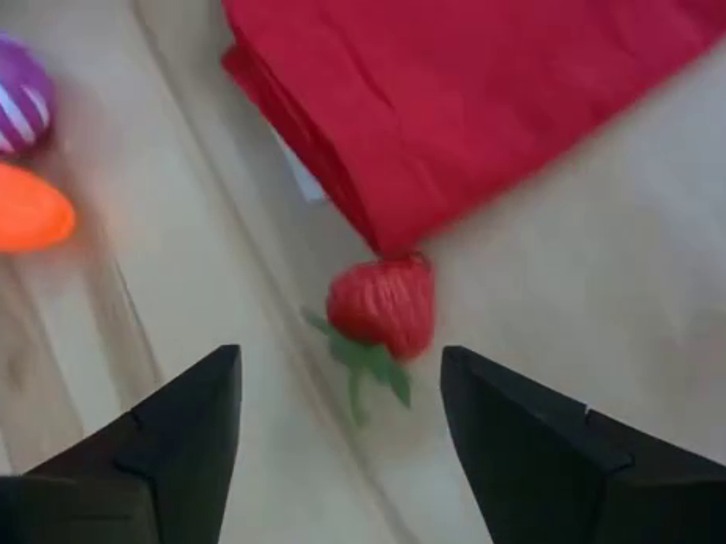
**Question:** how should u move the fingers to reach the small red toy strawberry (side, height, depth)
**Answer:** Travel 0.4 inches right, 0.0 inches up and 1.4 inches forward.

